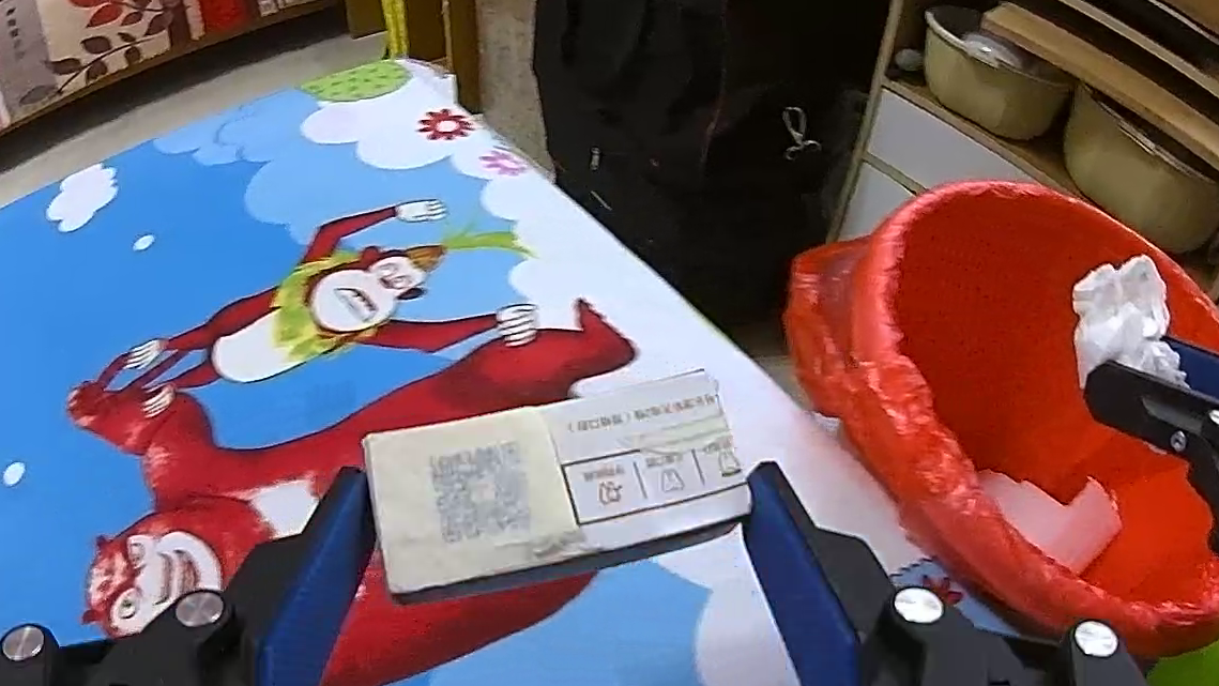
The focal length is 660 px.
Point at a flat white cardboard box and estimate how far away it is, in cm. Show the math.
Position in the image: (553, 476)
Endpoints: (375, 523), (739, 450)
Span in pixels = √((739 - 375)² + (523 - 450)²) = 371 px
True span ≈ 6.6 cm
Distance = focal length · true span / span in pixels = 660 · 6.6 / 371 = 11.7 cm
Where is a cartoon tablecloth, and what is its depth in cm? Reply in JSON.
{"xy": [29, 357], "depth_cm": 26.5}
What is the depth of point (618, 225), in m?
1.02
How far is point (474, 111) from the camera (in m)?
1.61
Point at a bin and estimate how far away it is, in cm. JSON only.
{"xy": [938, 292], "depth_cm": 32.6}
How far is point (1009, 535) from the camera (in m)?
0.17
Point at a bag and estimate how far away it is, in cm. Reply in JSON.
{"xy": [1122, 310], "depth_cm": 14.5}
